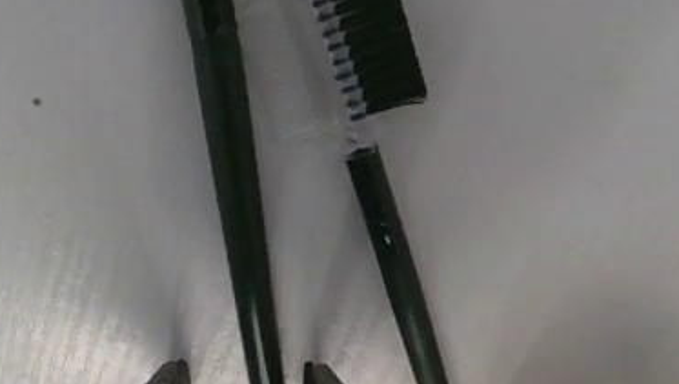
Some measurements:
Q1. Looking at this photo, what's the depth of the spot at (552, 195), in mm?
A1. 140 millimeters.

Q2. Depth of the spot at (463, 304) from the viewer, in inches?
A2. Roughly 5.8 inches from the viewpoint.

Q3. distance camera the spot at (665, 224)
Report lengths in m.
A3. Maybe 0.146 meters.

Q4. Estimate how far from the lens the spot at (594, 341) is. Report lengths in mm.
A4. Estimated at 154 millimeters.

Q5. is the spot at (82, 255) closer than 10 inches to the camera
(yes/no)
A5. yes

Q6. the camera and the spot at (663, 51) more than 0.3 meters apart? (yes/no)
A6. no

